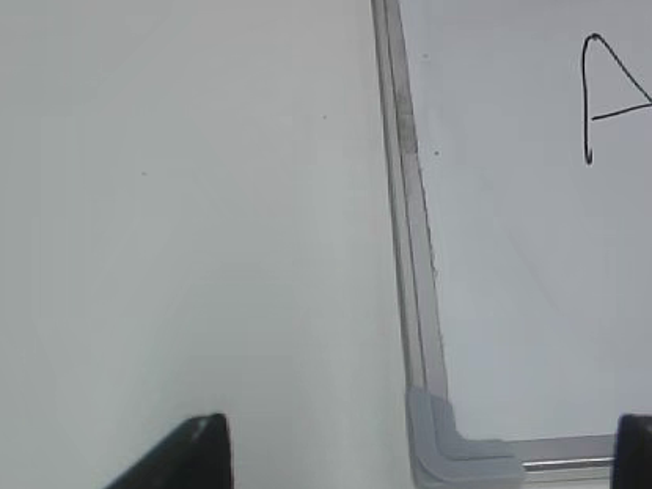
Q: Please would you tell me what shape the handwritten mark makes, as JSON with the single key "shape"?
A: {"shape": "letter A"}
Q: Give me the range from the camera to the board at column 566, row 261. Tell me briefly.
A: Maybe 43.3 cm.
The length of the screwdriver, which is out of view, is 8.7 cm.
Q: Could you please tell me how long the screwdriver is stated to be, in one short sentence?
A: The screwdriver is stated to be 8.7 cm long.
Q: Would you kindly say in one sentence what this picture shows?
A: The picture shows the lower left part of a grey-framed whiteboard with black writing on it, beside a plain pale surface.
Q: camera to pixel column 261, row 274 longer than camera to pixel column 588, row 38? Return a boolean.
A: False
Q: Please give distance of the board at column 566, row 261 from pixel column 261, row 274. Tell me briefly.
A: Looks like 17.5 cm.
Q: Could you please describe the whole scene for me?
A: A whiteboard with a grey frame and a grey plastic corner piece is partly visible on the right, with a black handwritten mark near its upper right. A plain, pale surface fills the left side. Dark, blurry gripper tips show at the bottom edge.
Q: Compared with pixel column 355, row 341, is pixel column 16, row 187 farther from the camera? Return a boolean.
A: True
